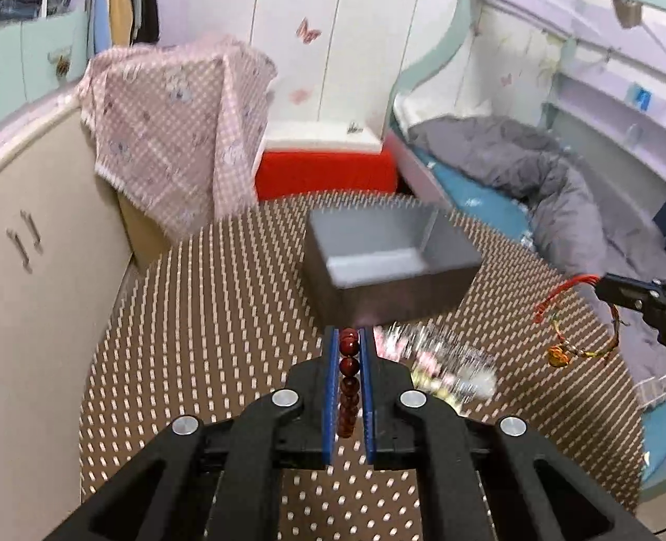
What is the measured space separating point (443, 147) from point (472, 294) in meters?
1.166

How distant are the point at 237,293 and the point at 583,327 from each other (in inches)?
15.96

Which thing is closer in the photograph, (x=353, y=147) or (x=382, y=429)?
(x=382, y=429)

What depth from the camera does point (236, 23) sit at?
1161 millimetres

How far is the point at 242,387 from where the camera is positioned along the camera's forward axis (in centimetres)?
23.2

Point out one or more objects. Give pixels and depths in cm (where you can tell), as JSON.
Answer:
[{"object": "cream cabinet", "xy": [7, 299]}, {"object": "grey open box", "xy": [389, 268]}, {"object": "round table", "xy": [189, 351], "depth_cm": 24.7}, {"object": "pink-checked covered chair", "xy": [174, 126], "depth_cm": 82.1}, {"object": "red stool", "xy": [321, 174], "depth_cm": 146.6}, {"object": "dark red bead bracelet", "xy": [348, 367]}]

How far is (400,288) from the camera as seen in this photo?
0.837 ft

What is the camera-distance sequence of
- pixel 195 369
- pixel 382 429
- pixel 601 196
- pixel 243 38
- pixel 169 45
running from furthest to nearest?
pixel 243 38 → pixel 169 45 → pixel 601 196 → pixel 195 369 → pixel 382 429

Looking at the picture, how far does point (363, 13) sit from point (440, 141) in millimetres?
777

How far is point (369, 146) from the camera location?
1448mm

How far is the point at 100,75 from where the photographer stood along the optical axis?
0.651 meters

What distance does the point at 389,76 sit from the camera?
1489mm

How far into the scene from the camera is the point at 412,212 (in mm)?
327

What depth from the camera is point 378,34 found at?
51.74 inches

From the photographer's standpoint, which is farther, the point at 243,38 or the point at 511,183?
the point at 243,38

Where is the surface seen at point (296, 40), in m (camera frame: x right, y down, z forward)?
(-0.194, -1.122, 1.289)

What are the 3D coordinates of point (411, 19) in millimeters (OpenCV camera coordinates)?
(389, -1296, 1262)

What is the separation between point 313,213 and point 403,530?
0.887 ft
